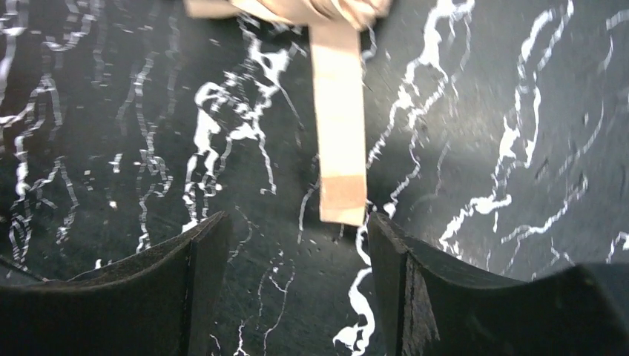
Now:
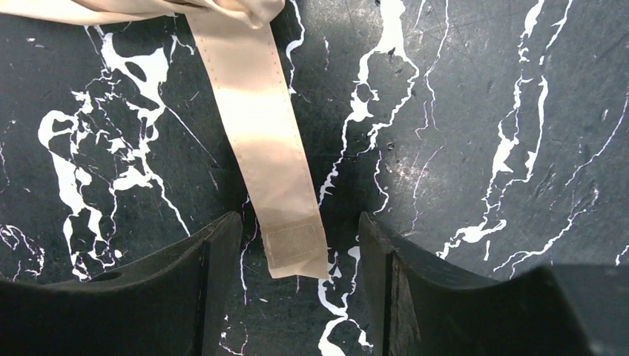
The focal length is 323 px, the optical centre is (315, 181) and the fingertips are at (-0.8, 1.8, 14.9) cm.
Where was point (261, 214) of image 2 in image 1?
[324, 166]
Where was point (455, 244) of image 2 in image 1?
[469, 212]
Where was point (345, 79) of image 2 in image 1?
[398, 79]
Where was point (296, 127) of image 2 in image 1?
[362, 105]
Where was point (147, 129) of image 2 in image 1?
[262, 99]
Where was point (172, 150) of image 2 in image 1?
[275, 115]
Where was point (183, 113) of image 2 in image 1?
[289, 90]
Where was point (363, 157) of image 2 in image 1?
[404, 134]
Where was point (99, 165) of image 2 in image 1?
[226, 120]
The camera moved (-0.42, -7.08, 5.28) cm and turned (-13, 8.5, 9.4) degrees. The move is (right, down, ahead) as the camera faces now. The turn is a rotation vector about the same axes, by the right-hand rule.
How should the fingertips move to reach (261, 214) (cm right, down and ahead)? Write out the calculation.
Match in image 1: (324, 166)
Lens distortion: small
Without the rotation = (324, 166) rotated by (13, -8.5, -9.4) degrees = (266, 93)
Shift in y = 93 - 214 = -121 px
Pixels from centre = 93 - 181 = -88 px
Depth = (focal length · move down - pixels from centre · move ahead) / shift = (323 · (-7.08) - (-88) · 5.28) / (-121) = (-2286.84 - (-464.64)) / (-121) = -1822.2 / (-121) = 15.1 cm
Right of the camera = (x - centre x) · depth / focal length = (261 - 315) · 15.1 / 323 = -2.5 cm
Down from the camera = (y - centre y) · depth / focal length = (214 - 181) · 15.1 / 323 = 1.5 cm
From the fingertips = (right, down, depth) - fingertips = (-2.5, 1.5, 15.1) - (-0.8, 1.8, 14.9) = (-1.7, -0.3, 0.2) cm
If I closed now, would that point be between the fingertips? yes
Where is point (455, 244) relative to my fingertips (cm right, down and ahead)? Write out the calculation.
Match in image 1: (469, 212)
Lens distortion: small
Without the rotation = (469, 212) rotated by (13, -8.5, -9.4) degrees = (412, 118)
Shift in y = 118 - 244 = -126 px
Pixels from centre = 118 - 181 = -63 px
Depth = (focal length · move down - pixels from centre · move ahead) / shift = (323 · (-7.08) - (-63) · 5.28) / (-126) = (-2286.84 - (-332.64)) / (-126) = -1954.2 / (-126) = 15.5 cm
Right of the camera = (x - centre x) · depth / focal length = (455 - 315) · 15.5 / 323 = 6.7 cm
Down from the camera = (y - centre y) · depth / focal length = (244 - 181) · 15.5 / 323 = 3.0 cm
From the fingertips = (right, down, depth) - fingertips = (6.7, 3.0, 15.5) - (-0.8, 1.8, 14.9) = (7.5, 1.2, 0.6) cm
If I closed now, would that point be between the fingertips? no
